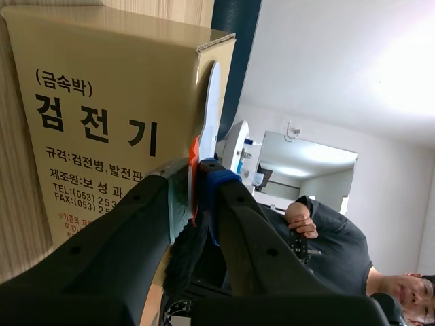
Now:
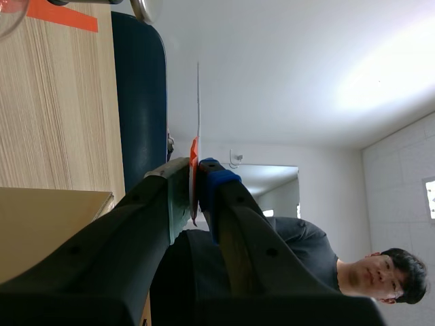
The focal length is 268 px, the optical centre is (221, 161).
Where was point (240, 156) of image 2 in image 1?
[298, 130]
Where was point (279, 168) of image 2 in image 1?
[337, 151]
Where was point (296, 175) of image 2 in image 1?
[352, 163]
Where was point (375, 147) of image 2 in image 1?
out of view
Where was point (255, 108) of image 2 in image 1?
[329, 80]
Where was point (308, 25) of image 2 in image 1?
out of view
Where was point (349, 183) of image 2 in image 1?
[410, 184]
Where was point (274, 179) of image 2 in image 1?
[328, 162]
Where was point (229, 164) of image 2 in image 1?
[284, 135]
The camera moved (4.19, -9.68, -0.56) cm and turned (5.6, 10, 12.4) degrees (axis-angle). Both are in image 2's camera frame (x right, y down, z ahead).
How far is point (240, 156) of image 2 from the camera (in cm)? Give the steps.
Same point in image 1: (298, 130)
Lens distortion: small
Corrected for the turn = (298, 130) rotated by (-5.6, -10, -12.4) degrees = (244, 147)
Parallax in y = 147 - 156 = -9 px, too small to triangulate
Depth ≈ 287.2 cm
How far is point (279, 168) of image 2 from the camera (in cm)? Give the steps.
Same point in image 1: (337, 151)
Lens distortion: small
Corrected for the turn = (337, 151) rotated by (-5.6, -10, -12.4) degrees = (283, 159)
Parallax in y = 159 - 168 = -9 px, too small to triangulate
Depth ≈ 285.0 cm
